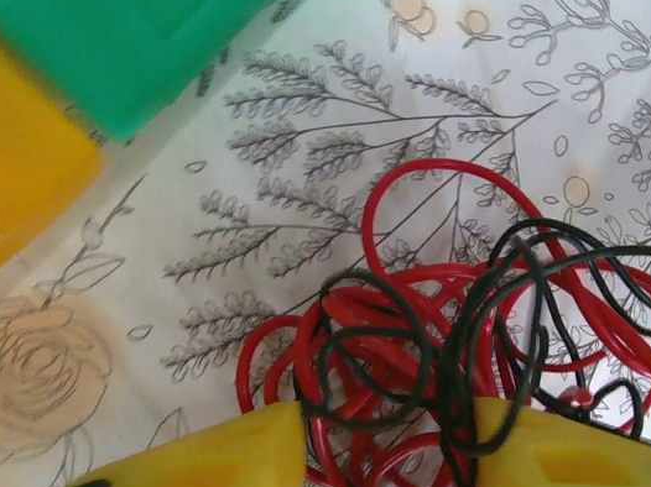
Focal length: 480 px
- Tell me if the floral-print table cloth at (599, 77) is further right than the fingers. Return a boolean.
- True
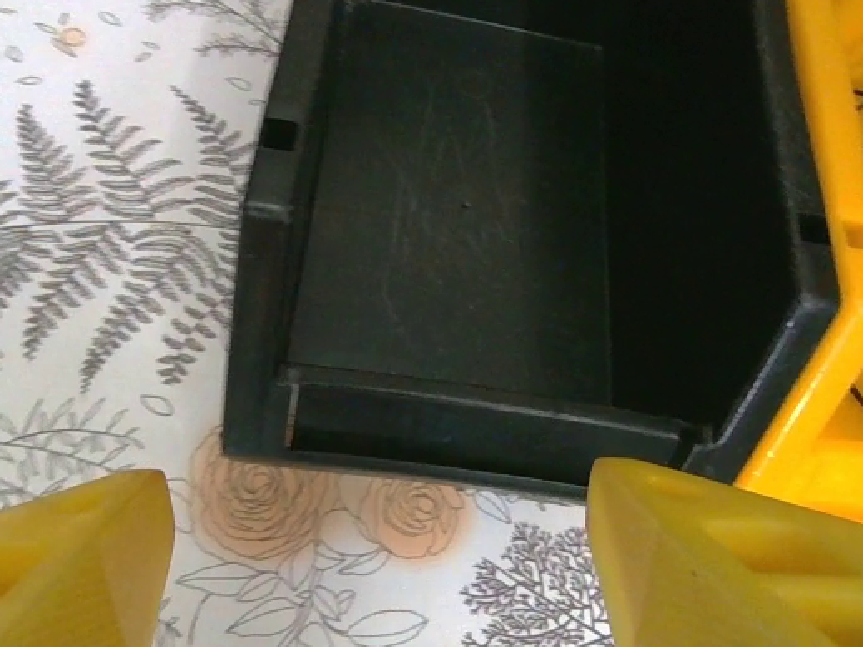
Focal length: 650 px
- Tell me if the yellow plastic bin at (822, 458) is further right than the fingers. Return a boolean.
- True
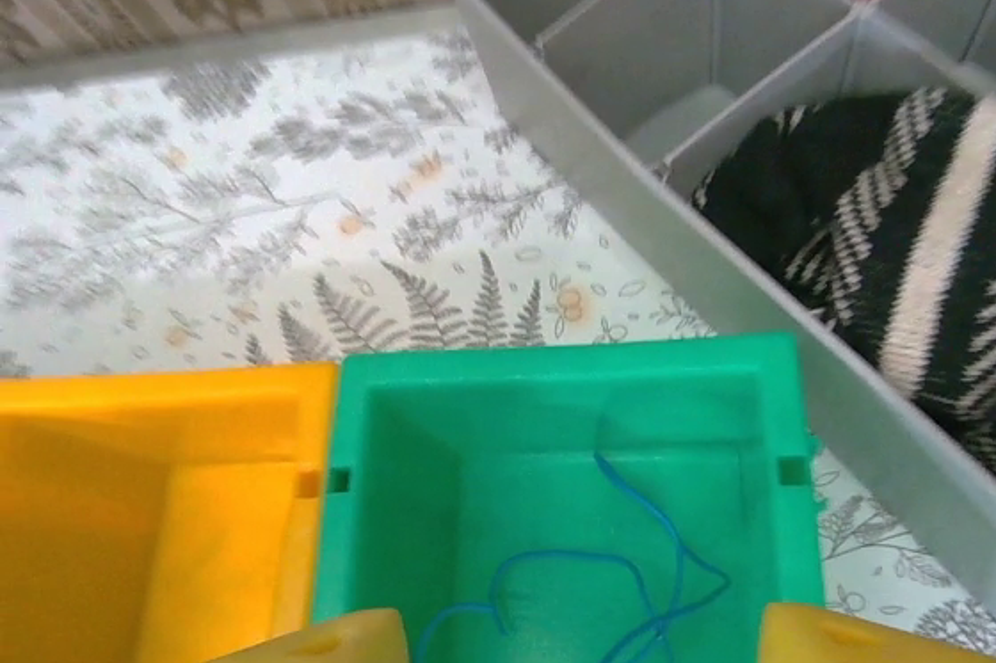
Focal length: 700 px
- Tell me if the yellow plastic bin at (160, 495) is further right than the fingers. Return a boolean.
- False
